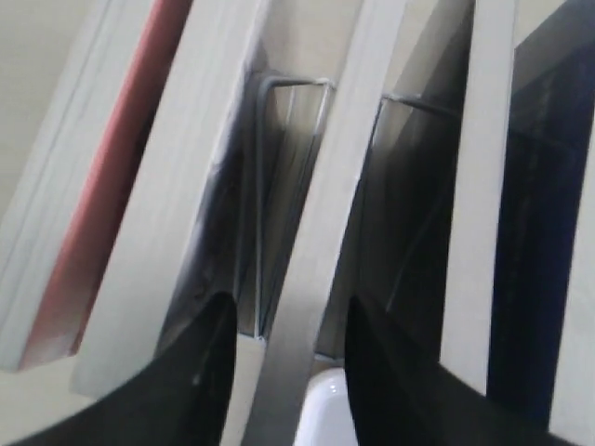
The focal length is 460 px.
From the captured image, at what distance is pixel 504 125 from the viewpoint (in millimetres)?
112

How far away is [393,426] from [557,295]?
0.188ft

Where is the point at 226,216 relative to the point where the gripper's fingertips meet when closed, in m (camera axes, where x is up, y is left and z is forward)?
(0.028, 0.021, 0.024)

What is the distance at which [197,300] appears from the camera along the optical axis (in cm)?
13.3

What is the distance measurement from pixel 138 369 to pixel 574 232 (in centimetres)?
10.5

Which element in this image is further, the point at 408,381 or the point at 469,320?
the point at 469,320

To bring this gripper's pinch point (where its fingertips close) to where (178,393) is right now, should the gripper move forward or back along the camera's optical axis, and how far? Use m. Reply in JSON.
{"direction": "back", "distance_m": 0.048}

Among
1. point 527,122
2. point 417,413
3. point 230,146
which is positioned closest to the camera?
point 417,413

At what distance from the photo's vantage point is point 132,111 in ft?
0.413

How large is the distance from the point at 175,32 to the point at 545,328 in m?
0.127

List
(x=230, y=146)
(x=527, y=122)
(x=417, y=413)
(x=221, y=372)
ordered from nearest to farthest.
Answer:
1. (x=417, y=413)
2. (x=221, y=372)
3. (x=230, y=146)
4. (x=527, y=122)

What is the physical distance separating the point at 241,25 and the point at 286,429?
10.0 cm

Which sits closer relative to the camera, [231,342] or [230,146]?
[231,342]

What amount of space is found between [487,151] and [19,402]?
0.336 m

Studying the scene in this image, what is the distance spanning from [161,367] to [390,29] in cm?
9.3

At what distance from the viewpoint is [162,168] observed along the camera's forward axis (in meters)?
0.114

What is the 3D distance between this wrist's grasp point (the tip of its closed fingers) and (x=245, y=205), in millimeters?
66

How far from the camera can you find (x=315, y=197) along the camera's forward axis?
11.2 centimetres

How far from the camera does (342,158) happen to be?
0.113m

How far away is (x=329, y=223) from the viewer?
0.111 metres

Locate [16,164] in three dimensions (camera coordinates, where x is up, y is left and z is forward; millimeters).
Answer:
(29, 208, 344)

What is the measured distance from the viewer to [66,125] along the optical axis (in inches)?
4.64

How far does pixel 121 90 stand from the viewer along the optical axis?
0.120 m

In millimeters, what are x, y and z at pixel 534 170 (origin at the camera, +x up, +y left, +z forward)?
(10, -73, 141)

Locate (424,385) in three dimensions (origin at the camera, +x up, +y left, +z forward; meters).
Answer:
(-0.030, -0.021, 0.077)

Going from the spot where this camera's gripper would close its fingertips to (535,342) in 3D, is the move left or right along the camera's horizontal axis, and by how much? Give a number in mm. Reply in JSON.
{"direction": "right", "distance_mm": 59}

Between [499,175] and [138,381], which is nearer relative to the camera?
[138,381]
